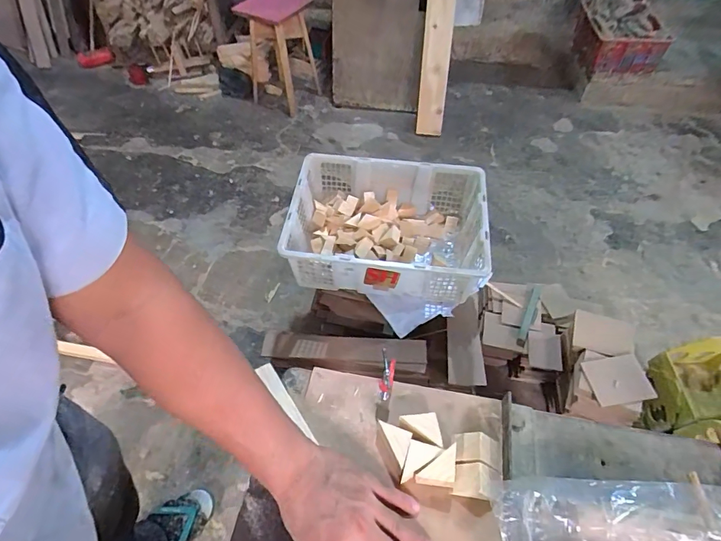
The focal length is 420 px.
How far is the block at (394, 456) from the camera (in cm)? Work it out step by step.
Opposite edges: (409, 431), (396, 484)
Physical span ~ 6.5 cm
Span in pixels = sqrt((409 - 396)**2 + (484 - 431)**2) = 55 px
Distance = focal length * physical span / span in pixels = 420 * 6.5 / 55 = 49.6 cm
